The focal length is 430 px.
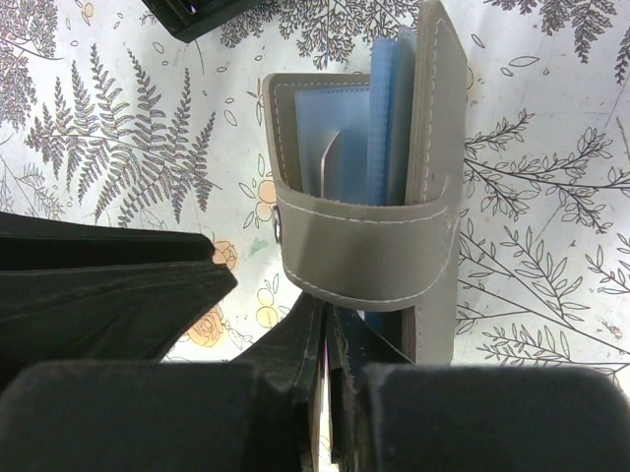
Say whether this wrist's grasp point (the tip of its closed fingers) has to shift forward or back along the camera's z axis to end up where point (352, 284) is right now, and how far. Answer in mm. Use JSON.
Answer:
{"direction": "back", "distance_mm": 51}

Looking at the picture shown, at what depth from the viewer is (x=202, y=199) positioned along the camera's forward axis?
21.9 centimetres

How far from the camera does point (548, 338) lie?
0.152 meters

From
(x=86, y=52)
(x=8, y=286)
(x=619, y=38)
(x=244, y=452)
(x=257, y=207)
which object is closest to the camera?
(x=244, y=452)

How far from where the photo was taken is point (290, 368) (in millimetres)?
76

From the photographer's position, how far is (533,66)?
0.477 feet

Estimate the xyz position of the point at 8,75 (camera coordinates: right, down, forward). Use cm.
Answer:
(-20.1, -10.6, 28.4)

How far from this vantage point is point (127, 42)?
232mm

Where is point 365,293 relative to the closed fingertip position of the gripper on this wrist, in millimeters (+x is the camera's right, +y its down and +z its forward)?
(8, -7, -51)

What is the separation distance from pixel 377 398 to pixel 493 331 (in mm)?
146

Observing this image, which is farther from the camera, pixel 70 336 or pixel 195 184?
pixel 195 184

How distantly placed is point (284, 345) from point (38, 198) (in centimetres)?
26.6

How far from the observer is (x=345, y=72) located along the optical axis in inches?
6.97

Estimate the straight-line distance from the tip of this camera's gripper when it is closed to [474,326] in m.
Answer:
0.062

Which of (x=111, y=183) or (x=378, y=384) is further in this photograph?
(x=111, y=183)

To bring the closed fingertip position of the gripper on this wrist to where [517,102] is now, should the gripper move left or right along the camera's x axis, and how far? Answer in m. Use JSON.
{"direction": "right", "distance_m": 0.068}

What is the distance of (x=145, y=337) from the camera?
14.7cm

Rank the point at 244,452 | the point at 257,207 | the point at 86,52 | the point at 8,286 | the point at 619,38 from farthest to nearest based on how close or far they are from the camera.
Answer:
the point at 86,52 → the point at 257,207 → the point at 619,38 → the point at 8,286 → the point at 244,452

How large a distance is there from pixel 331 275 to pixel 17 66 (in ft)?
0.952

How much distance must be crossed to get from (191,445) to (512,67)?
0.527ft

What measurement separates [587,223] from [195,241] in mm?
142

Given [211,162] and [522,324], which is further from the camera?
[211,162]

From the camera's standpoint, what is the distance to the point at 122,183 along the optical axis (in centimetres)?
24.5

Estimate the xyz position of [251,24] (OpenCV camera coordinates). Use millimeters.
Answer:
(-29, -97, 195)

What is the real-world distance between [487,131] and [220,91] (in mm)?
125

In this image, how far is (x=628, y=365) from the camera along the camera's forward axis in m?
0.141

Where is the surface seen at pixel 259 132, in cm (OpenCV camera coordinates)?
(-2.6, -4.8, 19.9)
